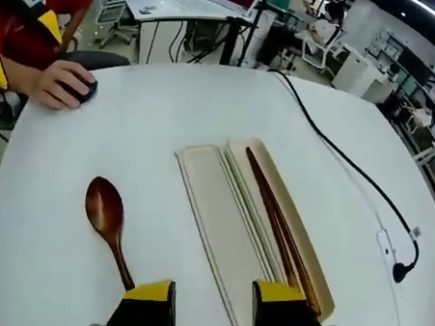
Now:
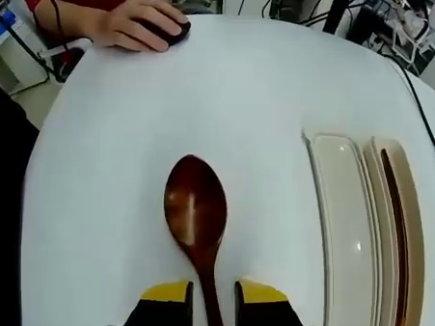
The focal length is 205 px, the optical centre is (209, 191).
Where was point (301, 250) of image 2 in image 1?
[177, 226]
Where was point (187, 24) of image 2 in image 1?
[94, 83]
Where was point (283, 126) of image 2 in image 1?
[159, 150]
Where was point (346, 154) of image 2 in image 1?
[210, 157]
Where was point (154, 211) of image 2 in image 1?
[80, 217]
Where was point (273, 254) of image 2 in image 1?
[157, 231]
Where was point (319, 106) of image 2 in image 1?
[190, 129]
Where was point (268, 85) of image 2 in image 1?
[151, 122]
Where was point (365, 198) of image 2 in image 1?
[228, 185]
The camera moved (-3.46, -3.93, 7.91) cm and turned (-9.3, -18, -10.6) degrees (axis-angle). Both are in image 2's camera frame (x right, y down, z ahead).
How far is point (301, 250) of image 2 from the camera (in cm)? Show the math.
In image 1: (177, 226)
Lens distortion: too large to triangulate
Depth ≈ 12.9 cm
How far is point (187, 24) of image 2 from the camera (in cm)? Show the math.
In image 1: (94, 83)
Lens distortion: too large to triangulate
Depth ≈ 19.4 cm
